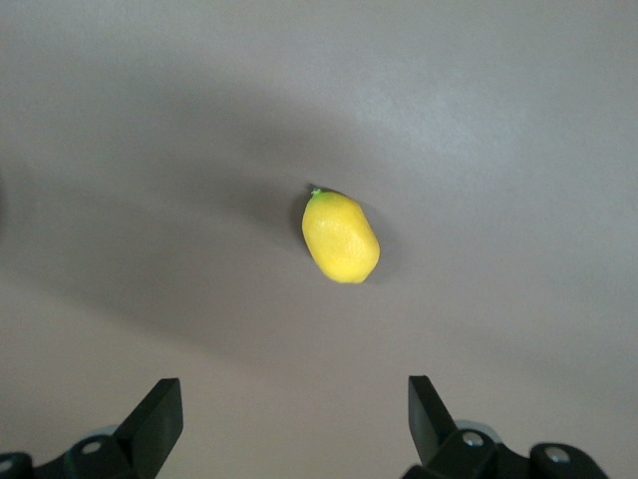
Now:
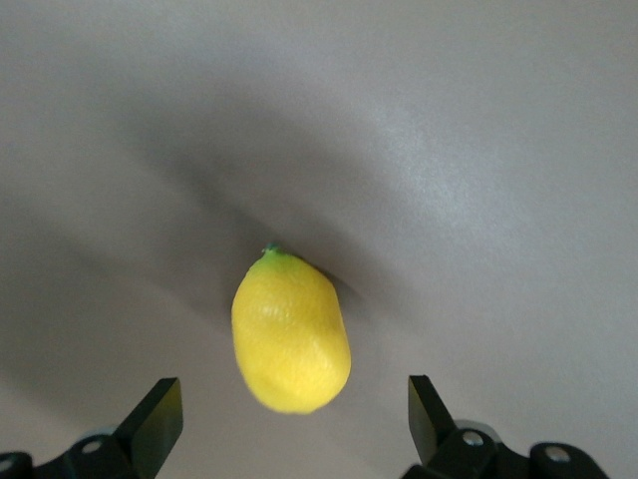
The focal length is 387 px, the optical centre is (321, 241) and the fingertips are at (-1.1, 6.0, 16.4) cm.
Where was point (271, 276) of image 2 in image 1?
[321, 204]
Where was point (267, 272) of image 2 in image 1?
[318, 202]
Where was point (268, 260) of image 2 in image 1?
[317, 196]
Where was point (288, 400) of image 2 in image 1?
[346, 271]
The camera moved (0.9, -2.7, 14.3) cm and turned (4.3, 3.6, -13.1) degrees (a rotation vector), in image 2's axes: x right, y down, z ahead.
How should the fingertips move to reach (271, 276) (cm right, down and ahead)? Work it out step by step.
In image 1: (321, 204)
Lens distortion: small
With the camera's turn undone = (321, 204) rotated by (-4.3, -3.6, 13.1) degrees = (302, 231)
Shift in y = 231 - 276 = -45 px
Pixels from centre = 231 - 241 = -10 px
Depth = (focal length * move down - pixels from centre * move ahead) / shift = (387 * (-2.7) - (-10) * 14.3) / (-45) = (-1044.9 - (-143)) / (-45) = -901.9 / (-45) = 20.0 cm
Right of the camera = (x - centre x) * depth / focal length = (271 - 321) * 20.0 / 387 = -2.6 cm
Down from the camera = (y - centre y) * depth / focal length = (276 - 241) * 20.0 / 387 = 1.8 cm
Offset = (right, down, depth) - fingertips = (-2.6, 1.8, 20.0) - (-1.1, 6.0, 16.4) = (-1.5, -4.2, 3.6) cm
Is that point where the fingertips would close? no
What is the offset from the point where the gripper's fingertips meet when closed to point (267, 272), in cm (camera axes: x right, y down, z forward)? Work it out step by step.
In image 1: (318, 202)
Lens distortion: small
With the camera's turn undone = (318, 202) rotated by (-4.3, -3.6, 13.1) degrees = (300, 228)
Shift in y = 228 - 272 = -44 px
Pixels from centre = 228 - 241 = -13 px
Depth = (focal length * move down - pixels from centre * move ahead) / shift = (387 * (-2.7) - (-13) * 14.3) / (-44) = (-1044.9 - (-185.9)) / (-44) = -859 / (-44) = 19.5 cm
Right of the camera = (x - centre x) * depth / focal length = (267 - 321) * 19.5 / 387 = -2.7 cm
Down from the camera = (y - centre y) * depth / focal length = (272 - 241) * 19.5 / 387 = 1.6 cm
Offset = (right, down, depth) - fingertips = (-2.7, 1.6, 19.5) - (-1.1, 6.0, 16.4) = (-1.6, -4.4, 3.1) cm
Is that point where the fingertips would close? no
